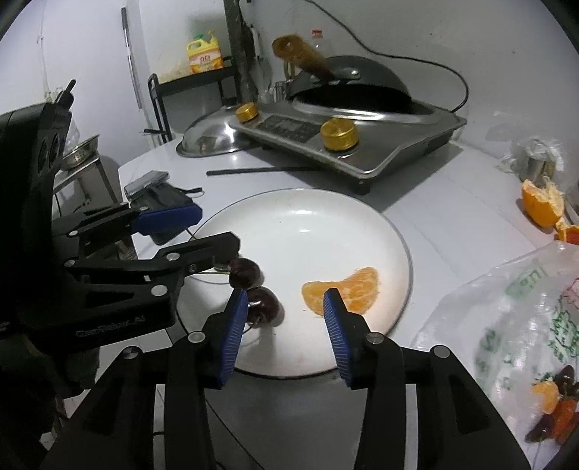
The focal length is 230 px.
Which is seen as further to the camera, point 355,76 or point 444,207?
point 355,76

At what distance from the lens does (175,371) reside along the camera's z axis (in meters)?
0.058

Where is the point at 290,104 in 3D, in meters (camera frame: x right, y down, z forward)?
(0.003, -0.237, 0.372)

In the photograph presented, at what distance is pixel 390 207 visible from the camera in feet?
0.844

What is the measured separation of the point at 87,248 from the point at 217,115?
1.657 feet

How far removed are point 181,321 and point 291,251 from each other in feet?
0.372

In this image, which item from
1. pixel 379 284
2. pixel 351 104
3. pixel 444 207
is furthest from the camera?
pixel 351 104

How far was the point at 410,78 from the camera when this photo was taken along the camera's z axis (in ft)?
1.477

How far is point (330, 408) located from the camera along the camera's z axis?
0.112 meters

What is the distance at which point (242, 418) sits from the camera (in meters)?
0.110

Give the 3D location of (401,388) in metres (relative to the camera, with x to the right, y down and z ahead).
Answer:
(0.034, 0.046, 0.051)

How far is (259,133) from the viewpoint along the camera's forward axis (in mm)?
323

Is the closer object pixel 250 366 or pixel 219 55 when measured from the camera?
pixel 250 366

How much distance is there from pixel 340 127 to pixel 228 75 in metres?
0.874

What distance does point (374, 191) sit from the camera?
0.285 meters

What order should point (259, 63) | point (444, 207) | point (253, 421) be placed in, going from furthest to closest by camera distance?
1. point (259, 63)
2. point (444, 207)
3. point (253, 421)

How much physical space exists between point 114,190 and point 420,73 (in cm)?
163.2

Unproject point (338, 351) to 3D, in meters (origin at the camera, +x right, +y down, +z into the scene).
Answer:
(0.020, 0.047, 0.083)

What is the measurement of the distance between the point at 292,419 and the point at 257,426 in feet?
0.076

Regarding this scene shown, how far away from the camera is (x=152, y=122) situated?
1.046 m

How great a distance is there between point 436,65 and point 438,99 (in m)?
0.097

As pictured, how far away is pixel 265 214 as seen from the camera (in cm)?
23.6

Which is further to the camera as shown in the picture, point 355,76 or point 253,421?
point 355,76
